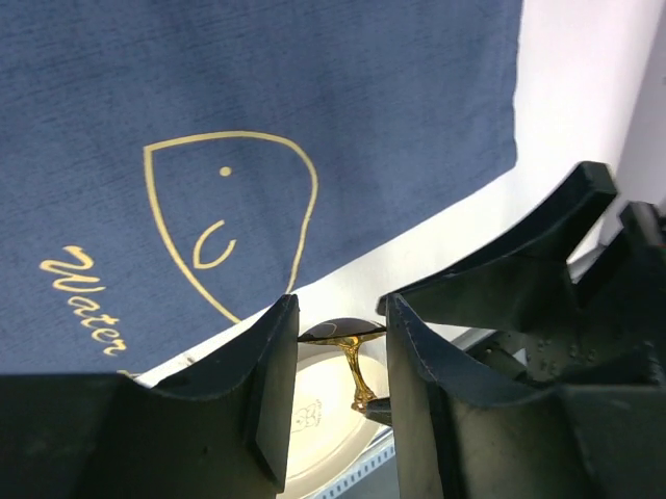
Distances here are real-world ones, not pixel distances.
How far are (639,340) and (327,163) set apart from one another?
0.23 meters

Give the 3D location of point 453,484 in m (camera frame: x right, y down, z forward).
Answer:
(0.018, 0.037, 0.064)

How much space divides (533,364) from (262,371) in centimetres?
17.0

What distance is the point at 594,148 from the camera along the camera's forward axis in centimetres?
51.0

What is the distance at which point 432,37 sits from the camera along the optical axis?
30.6cm

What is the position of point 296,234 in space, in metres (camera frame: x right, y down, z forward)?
(-0.033, -0.012, 0.320)

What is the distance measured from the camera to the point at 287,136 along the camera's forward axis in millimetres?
278

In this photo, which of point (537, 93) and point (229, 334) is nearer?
point (229, 334)

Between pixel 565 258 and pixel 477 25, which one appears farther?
pixel 477 25

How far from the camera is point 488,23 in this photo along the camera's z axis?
0.33m

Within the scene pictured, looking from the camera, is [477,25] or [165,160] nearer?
[165,160]

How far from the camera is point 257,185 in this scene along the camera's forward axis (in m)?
0.28

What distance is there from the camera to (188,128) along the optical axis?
9.54 inches

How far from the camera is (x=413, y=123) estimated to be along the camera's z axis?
13.09 inches

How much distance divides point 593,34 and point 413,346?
0.46m

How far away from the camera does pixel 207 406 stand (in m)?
0.05

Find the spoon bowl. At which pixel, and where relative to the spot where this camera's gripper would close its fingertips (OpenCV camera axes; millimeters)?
(343, 331), offset (1, 13, 11)

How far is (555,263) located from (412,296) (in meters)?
0.07
